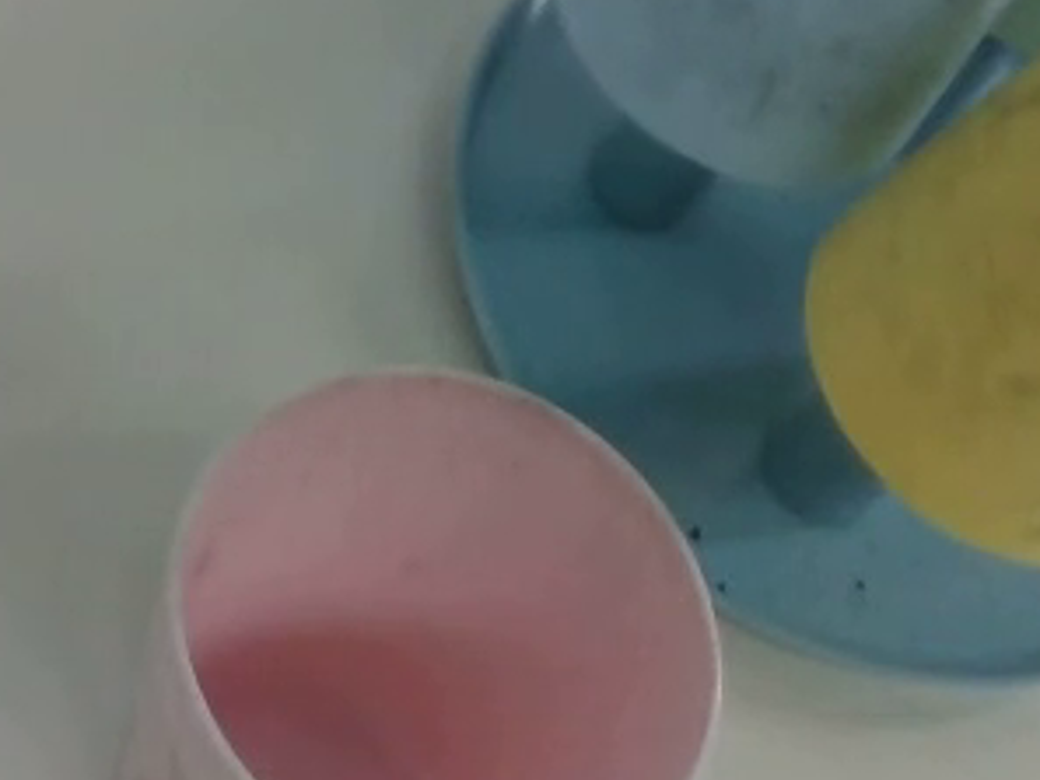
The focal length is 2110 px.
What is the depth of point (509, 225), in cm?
44.6
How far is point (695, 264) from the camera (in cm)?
45.8
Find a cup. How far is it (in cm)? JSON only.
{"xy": [435, 680], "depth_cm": 35.6}
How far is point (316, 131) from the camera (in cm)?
45.0
